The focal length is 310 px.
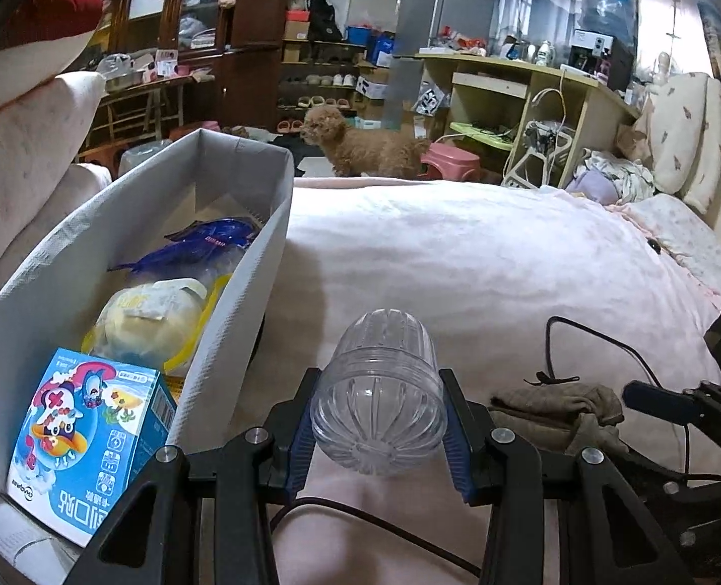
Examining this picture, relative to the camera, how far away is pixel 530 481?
0.176 ft

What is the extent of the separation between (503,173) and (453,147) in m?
0.240

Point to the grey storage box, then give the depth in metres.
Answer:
[232,316], 0.127 metres

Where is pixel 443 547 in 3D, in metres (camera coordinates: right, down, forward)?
(0.043, 0.141, 0.123)

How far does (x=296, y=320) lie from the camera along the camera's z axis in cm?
23.4

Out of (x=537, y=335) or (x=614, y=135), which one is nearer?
(x=537, y=335)

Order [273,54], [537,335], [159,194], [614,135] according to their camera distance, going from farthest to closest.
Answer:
[273,54] > [614,135] > [537,335] > [159,194]

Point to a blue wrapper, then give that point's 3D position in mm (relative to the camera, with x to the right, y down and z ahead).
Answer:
[207, 246], at (-109, -33, 200)

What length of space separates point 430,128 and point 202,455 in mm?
1519

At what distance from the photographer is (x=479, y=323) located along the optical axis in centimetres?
25.4

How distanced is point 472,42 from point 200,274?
5.809 feet

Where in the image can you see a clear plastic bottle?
(379,407)

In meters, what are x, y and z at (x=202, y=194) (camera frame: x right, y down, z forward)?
(-0.163, -0.101, 0.278)

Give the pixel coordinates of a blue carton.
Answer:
(86,437)

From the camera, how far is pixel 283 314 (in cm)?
23.7

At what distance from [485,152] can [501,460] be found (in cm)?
139.0

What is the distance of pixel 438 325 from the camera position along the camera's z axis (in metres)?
0.247

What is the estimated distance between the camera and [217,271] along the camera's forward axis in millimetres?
194

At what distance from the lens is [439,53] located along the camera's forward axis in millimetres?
1132

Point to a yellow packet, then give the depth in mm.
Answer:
(151, 321), 142 mm

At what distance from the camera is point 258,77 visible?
1.557 metres

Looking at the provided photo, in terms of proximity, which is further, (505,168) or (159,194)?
(505,168)
